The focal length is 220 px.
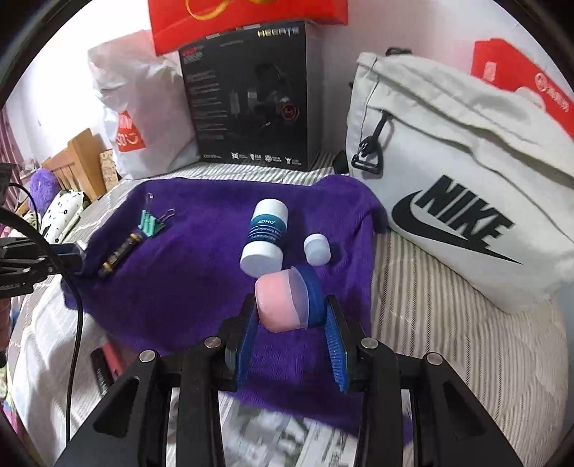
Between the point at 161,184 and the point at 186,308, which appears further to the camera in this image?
the point at 161,184

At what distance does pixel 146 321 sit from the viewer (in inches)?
6.68

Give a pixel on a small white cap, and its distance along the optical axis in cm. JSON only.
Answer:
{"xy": [316, 249], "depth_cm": 19.4}

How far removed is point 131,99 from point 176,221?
0.219m

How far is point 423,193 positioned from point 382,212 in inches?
1.95

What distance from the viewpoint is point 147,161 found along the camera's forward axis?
32.8cm

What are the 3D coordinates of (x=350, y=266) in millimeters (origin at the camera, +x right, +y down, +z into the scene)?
(52, 20, 189)

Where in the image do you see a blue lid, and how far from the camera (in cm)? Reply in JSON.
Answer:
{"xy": [315, 295], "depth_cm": 11.1}

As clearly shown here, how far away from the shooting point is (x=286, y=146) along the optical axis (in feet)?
1.021

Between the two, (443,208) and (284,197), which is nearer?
(443,208)

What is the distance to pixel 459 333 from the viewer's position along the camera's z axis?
15.0 centimetres

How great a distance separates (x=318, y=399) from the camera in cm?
12.6

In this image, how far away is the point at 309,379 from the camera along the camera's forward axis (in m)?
0.136

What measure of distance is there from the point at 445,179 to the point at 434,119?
0.194 feet

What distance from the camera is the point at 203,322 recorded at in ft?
0.561

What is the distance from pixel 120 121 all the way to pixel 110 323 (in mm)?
332

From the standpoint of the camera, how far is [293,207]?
24.3 centimetres

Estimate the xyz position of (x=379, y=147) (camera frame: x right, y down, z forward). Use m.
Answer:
(0.085, -0.094, 0.190)

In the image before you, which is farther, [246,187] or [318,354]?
[246,187]
